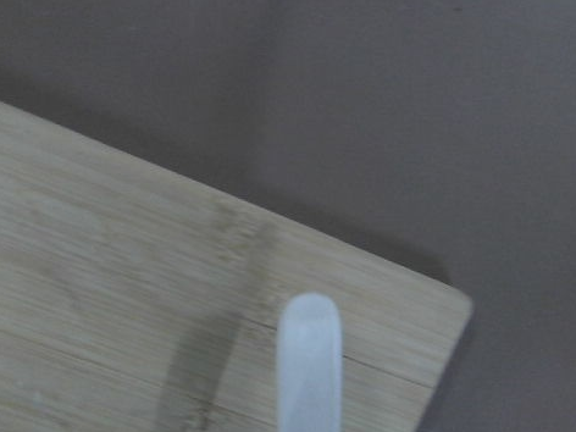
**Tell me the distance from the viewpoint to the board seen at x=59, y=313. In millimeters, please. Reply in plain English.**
Estimated at 177mm.

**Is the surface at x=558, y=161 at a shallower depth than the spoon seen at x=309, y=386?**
nope

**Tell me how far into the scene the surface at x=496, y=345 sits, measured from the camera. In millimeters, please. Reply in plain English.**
Roughly 213mm.

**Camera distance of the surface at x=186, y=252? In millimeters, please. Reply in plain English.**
The camera is 181mm from the surface at x=186, y=252.

